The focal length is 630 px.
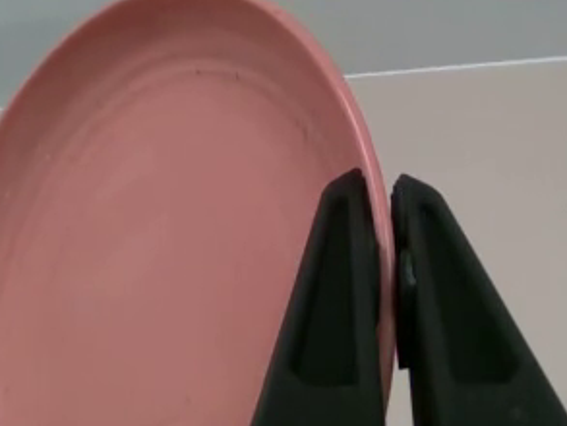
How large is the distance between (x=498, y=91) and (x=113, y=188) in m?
0.505

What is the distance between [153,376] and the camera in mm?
160

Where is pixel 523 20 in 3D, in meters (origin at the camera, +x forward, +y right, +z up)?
(0.651, 0.255, 0.205)

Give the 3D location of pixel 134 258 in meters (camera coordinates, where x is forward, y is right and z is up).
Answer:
(0.172, -0.039, -0.012)

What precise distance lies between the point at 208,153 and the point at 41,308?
7.0cm

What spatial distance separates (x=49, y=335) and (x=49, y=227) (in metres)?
0.032

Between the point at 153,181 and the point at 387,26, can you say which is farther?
the point at 387,26

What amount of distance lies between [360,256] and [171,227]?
0.083 meters

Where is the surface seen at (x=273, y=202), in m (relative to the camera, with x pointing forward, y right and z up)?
(0.146, -0.002, 0.002)

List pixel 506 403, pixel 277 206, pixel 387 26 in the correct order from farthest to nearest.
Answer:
pixel 387 26 → pixel 277 206 → pixel 506 403

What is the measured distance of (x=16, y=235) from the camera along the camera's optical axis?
0.645 feet

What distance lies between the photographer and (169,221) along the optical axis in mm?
168

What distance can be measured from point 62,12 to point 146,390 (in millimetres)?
880

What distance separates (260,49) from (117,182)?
0.059 metres

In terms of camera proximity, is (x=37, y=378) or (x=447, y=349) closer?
(x=447, y=349)

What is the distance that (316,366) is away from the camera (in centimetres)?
8.0

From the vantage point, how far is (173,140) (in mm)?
170

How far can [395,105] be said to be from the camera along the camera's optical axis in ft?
2.117

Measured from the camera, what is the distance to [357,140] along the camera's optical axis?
11.2 cm

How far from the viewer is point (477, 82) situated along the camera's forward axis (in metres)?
0.633

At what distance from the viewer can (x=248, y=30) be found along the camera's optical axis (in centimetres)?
15.0

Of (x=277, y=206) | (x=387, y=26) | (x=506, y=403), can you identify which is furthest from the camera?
(x=387, y=26)

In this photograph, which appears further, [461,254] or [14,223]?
[14,223]
